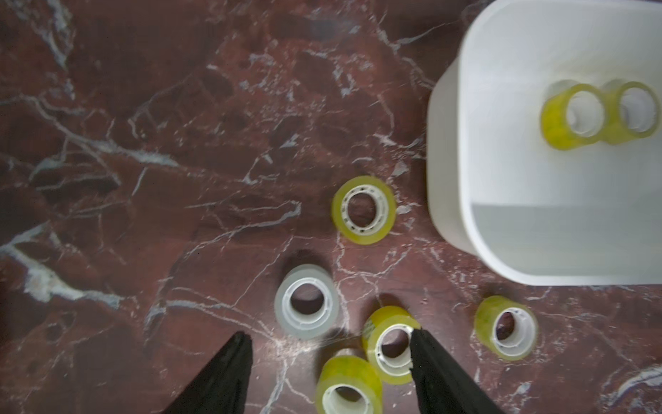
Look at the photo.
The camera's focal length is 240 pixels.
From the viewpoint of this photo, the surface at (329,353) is 8 inches away.
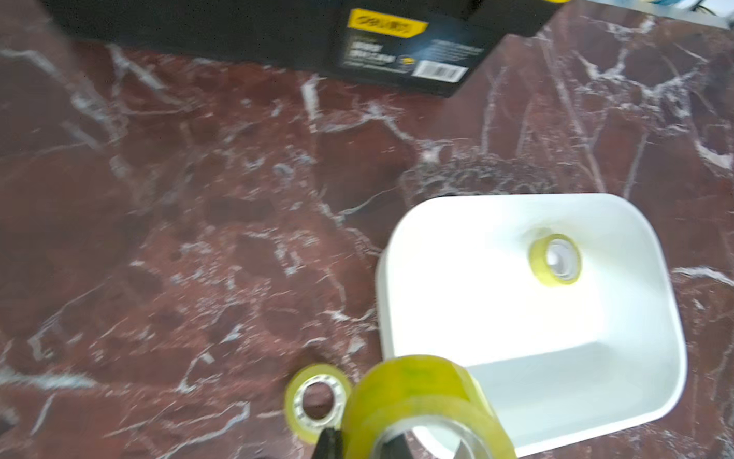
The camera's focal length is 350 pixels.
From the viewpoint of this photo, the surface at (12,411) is 8 inches away.
